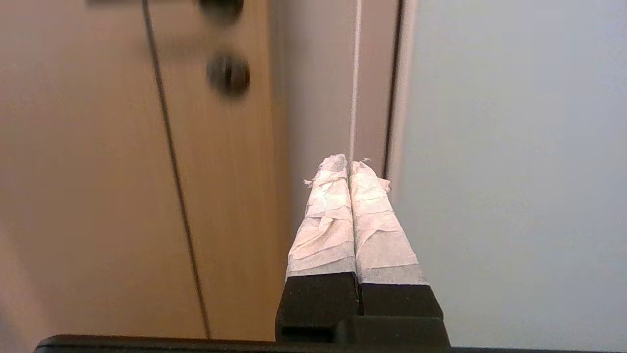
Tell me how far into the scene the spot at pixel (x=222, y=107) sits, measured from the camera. 42.2 centimeters
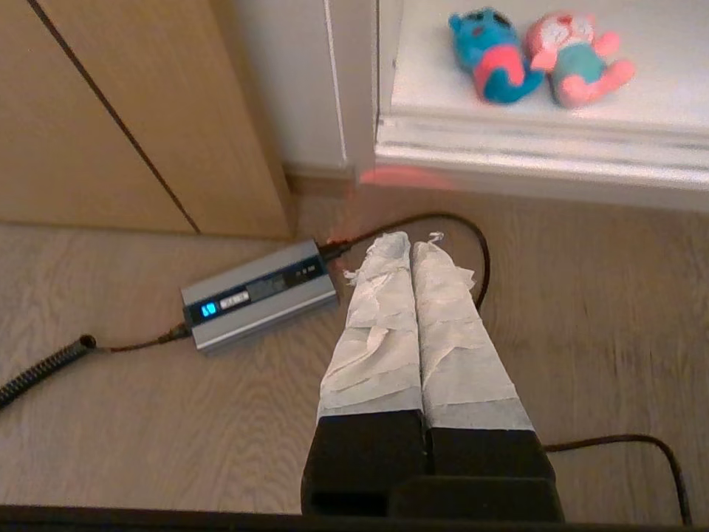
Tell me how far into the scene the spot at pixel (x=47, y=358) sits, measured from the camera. 69.5 centimeters
